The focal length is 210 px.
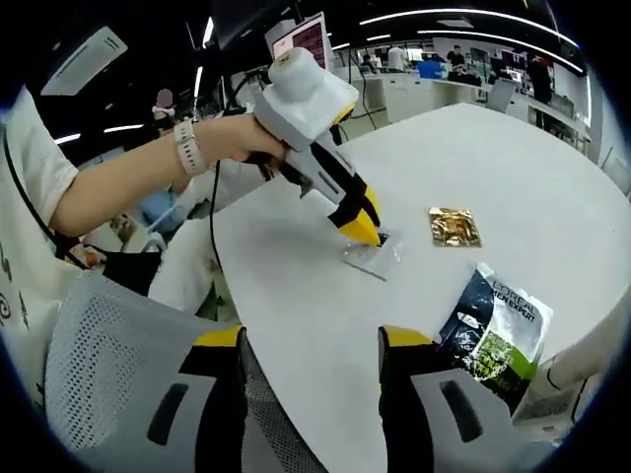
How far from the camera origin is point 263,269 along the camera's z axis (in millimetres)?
254

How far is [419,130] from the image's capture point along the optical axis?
44.5 centimetres

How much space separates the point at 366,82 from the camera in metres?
2.65

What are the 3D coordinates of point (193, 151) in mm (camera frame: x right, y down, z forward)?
(-112, -81, 162)

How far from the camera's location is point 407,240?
0.726ft

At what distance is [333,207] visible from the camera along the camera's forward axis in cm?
19.1

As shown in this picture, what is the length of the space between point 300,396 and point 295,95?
23.8 centimetres

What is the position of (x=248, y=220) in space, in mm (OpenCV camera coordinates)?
(-109, -30, 345)

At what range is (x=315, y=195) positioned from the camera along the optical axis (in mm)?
185

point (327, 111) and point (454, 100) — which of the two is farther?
point (454, 100)

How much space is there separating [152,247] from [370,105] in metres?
3.65

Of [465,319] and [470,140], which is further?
[470,140]

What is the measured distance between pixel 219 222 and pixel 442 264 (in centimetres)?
36.8

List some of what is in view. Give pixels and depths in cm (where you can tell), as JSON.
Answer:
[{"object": "gold foil sachet", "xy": [454, 227], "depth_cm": 21.3}, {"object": "grey mesh chair", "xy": [108, 384]}, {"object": "clear sachet", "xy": [375, 256]}]

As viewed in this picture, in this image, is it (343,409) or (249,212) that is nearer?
(343,409)

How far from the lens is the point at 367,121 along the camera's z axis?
280.8 cm

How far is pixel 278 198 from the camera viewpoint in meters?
0.36

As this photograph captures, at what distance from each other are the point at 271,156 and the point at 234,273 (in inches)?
6.32
